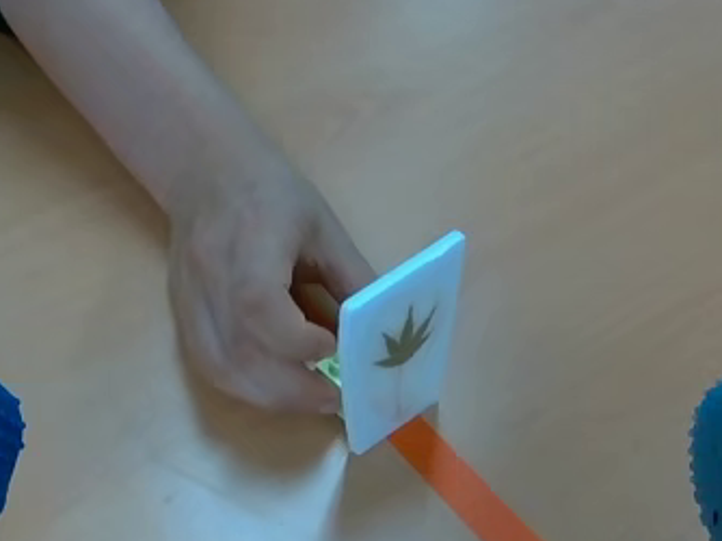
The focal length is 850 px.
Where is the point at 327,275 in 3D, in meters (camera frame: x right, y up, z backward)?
(-0.015, -0.003, -0.369)

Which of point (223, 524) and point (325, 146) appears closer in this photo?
point (223, 524)

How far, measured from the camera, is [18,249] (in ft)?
1.33

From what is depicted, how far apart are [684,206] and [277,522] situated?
0.927 feet

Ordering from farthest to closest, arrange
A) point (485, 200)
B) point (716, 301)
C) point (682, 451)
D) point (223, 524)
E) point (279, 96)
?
point (279, 96) → point (485, 200) → point (716, 301) → point (682, 451) → point (223, 524)

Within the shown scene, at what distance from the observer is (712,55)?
0.57 meters

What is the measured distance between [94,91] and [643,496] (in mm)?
314

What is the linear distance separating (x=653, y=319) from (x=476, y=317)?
0.09 metres

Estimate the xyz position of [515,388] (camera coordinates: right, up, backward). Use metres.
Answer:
(0.067, -0.053, -0.378)

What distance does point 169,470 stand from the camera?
13.12 inches

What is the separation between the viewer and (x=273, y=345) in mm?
337

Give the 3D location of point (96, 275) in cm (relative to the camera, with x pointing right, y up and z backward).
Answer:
(-12.7, -0.3, -40.0)

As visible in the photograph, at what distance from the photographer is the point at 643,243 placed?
449 mm

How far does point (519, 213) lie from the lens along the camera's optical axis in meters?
0.46

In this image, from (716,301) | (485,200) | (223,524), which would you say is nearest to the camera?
(223,524)

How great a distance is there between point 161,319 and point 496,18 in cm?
32.1

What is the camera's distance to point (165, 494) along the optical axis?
1.068 ft

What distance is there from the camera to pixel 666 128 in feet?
1.70

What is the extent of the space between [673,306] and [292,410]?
0.20 metres

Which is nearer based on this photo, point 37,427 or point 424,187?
point 37,427

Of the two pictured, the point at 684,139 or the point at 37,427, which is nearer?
the point at 37,427

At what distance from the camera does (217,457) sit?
33.9 cm

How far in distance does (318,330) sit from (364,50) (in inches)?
10.10
